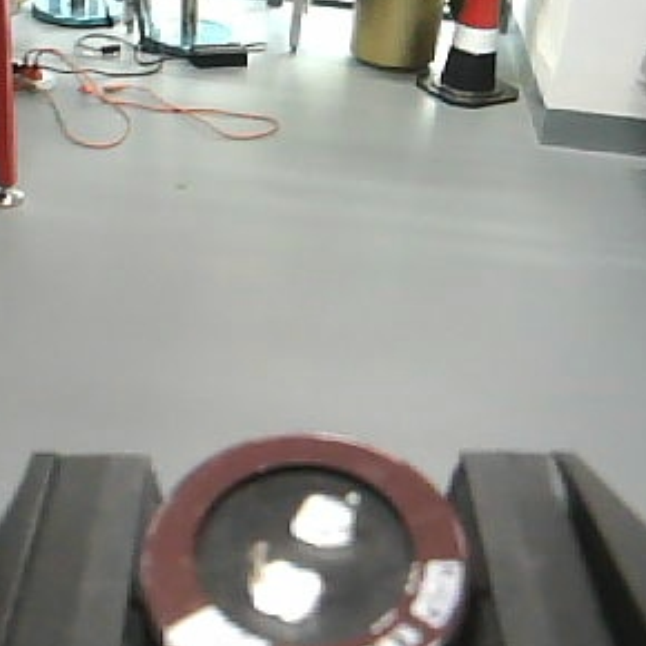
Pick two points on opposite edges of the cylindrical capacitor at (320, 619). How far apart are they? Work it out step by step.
Physical span ≈ 2.6 cm
Edges: (150, 619), (462, 619)
Span in pixels = 462 − 150 = 312 px
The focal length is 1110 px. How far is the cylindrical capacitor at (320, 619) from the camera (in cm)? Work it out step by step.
Depth = focal length × physical span / span in pixels = 1110 × 2.6 / 312 = 9.2 cm
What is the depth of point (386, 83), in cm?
331.1
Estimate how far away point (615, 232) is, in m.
2.58
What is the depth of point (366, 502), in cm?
10.3
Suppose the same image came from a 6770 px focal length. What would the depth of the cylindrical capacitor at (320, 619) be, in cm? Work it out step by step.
Depth = focal length × physical span / span in pixels = 6770 × 2.6 / 312 = 56.4 cm
